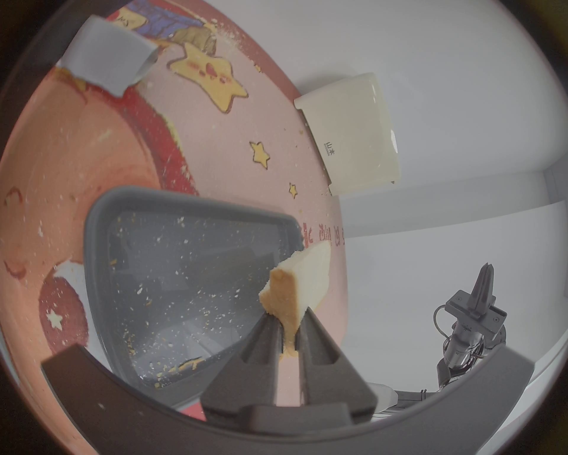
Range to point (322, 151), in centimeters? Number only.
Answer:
28.0
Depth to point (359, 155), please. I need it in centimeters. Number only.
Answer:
26.1
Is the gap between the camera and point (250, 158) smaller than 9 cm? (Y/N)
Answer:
N.
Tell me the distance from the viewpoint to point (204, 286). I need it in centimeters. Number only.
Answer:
7.8
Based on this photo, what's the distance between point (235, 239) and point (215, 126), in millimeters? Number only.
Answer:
87
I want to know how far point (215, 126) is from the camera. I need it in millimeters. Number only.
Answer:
99
